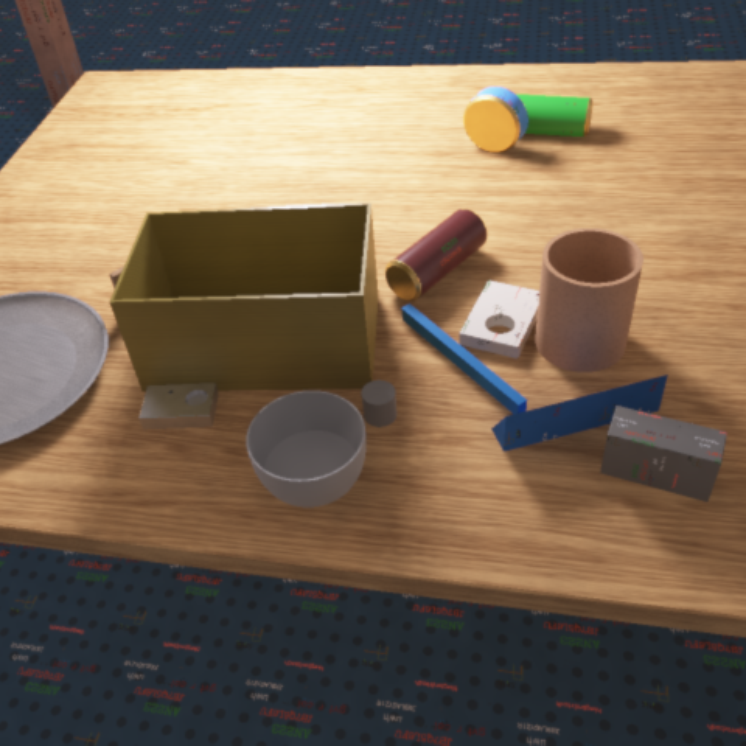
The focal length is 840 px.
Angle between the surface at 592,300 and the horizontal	90°
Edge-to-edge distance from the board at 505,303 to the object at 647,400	0.08 metres
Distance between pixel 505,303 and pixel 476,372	0.11 metres
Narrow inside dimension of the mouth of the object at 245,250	0.15 metres
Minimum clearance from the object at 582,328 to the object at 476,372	0.07 metres
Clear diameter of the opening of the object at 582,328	0.08 metres
